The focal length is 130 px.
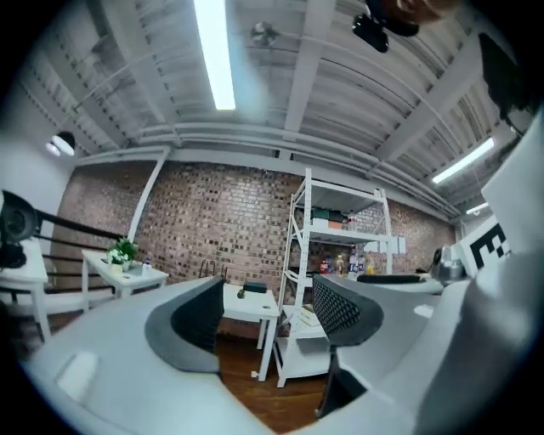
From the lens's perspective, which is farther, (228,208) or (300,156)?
(300,156)

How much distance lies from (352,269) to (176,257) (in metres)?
1.953

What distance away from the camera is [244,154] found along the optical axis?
1881 millimetres

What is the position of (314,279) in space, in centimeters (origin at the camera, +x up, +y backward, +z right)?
(-4.7, -8.6, 3.2)

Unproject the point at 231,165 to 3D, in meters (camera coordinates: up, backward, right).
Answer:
(0.746, -1.806, -0.589)

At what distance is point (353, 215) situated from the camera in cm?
134.0

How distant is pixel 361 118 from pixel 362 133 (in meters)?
0.273

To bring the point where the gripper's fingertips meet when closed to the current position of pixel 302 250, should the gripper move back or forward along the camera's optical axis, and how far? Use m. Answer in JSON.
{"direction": "forward", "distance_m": 0.809}

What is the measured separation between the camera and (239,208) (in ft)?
5.329

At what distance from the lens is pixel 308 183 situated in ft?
3.589

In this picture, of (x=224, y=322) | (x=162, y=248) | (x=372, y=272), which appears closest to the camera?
(x=372, y=272)

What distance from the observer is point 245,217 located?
159.5cm

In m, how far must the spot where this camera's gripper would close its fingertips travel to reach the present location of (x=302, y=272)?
0.861

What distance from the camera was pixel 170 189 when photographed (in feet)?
5.268

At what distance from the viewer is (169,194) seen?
1.583m

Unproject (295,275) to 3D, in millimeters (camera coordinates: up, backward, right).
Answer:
(-565, -1116, 226)

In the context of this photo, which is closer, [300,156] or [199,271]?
[199,271]

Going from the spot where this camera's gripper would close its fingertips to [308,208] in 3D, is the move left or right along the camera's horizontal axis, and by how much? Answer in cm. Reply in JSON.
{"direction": "right", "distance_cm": 30.0}

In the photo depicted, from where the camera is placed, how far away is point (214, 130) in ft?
5.187

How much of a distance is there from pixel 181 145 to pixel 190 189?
954 mm

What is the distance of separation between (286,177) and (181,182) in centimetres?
155.9

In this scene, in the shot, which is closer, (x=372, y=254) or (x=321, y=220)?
(x=321, y=220)

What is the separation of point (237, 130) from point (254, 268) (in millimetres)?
1854

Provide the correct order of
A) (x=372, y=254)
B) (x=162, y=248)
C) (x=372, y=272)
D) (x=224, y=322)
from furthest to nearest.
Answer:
(x=372, y=254) → (x=162, y=248) → (x=224, y=322) → (x=372, y=272)

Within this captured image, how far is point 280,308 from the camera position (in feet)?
4.207

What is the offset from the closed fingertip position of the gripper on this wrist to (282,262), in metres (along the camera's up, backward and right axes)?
(-0.520, -1.364, 0.130)

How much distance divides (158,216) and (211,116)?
166.9cm
